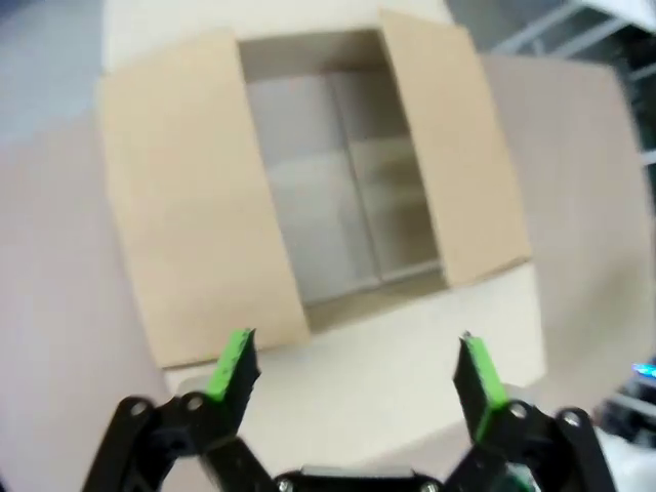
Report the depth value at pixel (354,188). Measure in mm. 378 millimeters
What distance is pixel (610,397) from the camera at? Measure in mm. 495 millimeters
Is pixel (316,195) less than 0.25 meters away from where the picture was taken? nope
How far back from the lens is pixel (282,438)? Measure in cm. 26 centimeters
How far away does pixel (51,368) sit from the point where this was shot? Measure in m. 0.32 meters
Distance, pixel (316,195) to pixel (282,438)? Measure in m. 0.23 meters
